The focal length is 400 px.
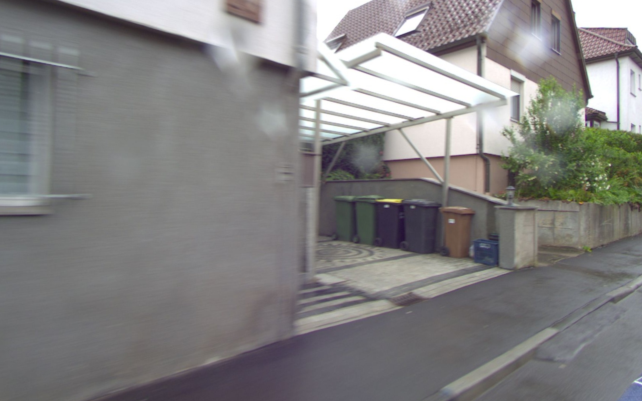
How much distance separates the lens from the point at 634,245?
9.68 metres

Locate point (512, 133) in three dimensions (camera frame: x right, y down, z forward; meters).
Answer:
(4.87, -1.64, 10.01)

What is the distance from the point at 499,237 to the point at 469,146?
171 inches

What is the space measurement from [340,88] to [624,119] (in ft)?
72.9

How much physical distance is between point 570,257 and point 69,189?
8656 millimetres

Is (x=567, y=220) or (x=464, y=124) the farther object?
(x=464, y=124)

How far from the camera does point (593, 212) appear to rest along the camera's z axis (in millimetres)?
8984

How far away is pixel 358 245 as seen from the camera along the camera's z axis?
29.2 ft

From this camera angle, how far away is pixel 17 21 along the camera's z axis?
2285 mm

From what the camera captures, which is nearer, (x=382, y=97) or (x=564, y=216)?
(x=382, y=97)

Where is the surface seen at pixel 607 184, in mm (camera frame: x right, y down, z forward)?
(7362, -411, 10153)

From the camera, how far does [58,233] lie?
244 centimetres

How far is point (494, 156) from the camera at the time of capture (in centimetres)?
1076

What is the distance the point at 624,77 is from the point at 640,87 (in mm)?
2095

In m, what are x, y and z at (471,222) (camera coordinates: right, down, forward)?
(2.88, 0.40, 7.60)

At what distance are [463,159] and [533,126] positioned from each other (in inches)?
79.2

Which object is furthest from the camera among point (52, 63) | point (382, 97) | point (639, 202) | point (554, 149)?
point (639, 202)

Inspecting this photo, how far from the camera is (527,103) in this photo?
11.9 m

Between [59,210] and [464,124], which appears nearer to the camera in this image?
[59,210]

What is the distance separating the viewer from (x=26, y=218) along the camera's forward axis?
2336 millimetres

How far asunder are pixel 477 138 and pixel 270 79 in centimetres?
845

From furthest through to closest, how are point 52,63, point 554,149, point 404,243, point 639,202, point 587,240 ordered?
point 639,202 → point 554,149 → point 587,240 → point 404,243 → point 52,63

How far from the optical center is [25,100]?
2.51 meters
